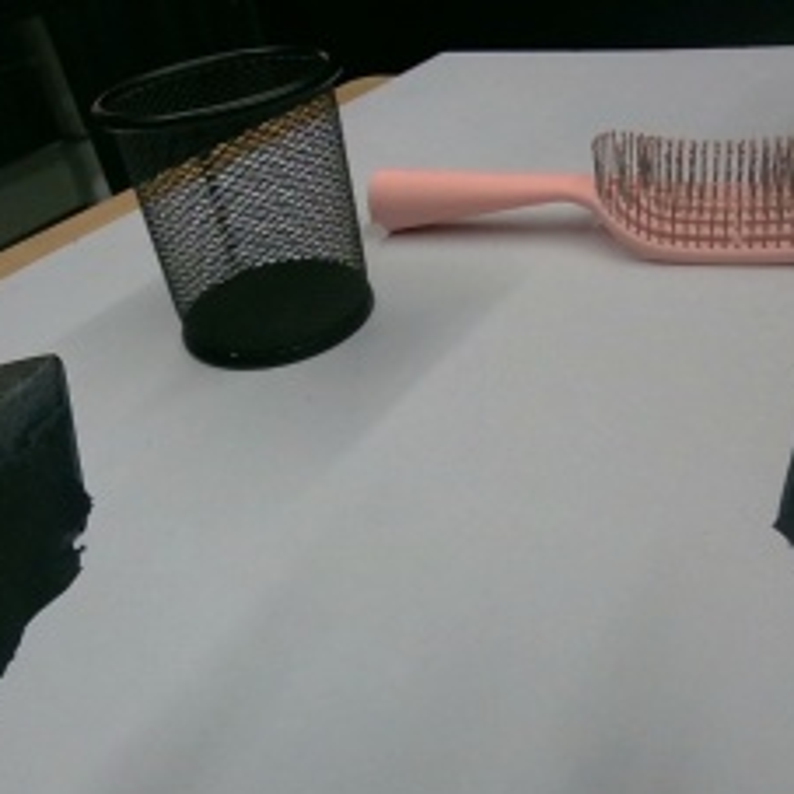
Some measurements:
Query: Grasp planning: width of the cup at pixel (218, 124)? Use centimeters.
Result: 7.7 centimeters
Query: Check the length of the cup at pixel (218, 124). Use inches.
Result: 5.1 inches
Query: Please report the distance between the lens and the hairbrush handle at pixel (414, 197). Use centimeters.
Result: 36.2 centimeters
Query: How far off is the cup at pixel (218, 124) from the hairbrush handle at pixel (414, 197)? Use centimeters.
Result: 13.7 centimeters
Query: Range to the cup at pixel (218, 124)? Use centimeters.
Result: 24.3 centimeters
